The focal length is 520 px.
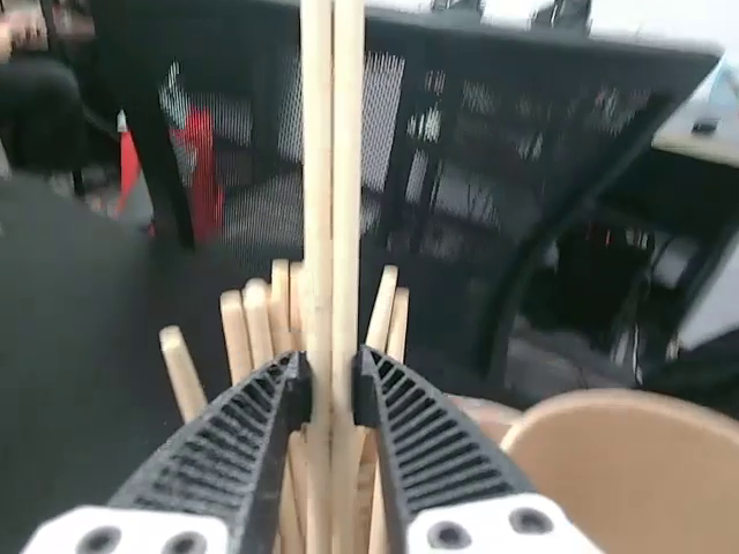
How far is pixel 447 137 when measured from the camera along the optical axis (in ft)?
1.322

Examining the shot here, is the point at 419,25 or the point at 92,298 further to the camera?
the point at 92,298

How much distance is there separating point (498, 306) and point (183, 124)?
0.364 m

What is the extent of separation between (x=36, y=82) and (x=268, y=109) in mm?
1444

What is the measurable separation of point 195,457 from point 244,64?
323mm

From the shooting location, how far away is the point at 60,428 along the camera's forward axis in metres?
0.294

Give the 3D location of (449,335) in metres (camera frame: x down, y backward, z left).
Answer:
(0.075, -0.601, -0.099)

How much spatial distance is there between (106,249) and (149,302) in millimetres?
92

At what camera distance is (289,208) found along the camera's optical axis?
0.468 metres

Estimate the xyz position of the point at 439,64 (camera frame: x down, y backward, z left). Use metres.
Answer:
(-0.134, -0.343, -0.050)

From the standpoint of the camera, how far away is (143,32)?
1.150ft

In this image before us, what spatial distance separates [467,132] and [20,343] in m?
0.347

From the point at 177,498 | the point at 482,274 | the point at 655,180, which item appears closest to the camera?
the point at 177,498

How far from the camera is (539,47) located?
33.5cm

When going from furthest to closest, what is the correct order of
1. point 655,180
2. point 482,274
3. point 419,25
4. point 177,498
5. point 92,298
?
point 655,180, point 482,274, point 92,298, point 419,25, point 177,498

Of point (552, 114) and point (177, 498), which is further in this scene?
point (552, 114)

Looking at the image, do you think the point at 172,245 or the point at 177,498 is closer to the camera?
the point at 177,498

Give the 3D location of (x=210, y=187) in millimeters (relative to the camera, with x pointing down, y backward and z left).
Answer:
(-73, -466, 135)

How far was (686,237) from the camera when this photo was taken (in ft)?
4.818

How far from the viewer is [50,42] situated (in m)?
1.666

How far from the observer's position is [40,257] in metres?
0.435

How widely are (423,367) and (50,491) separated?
229 millimetres

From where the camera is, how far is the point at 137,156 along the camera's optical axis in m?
0.448
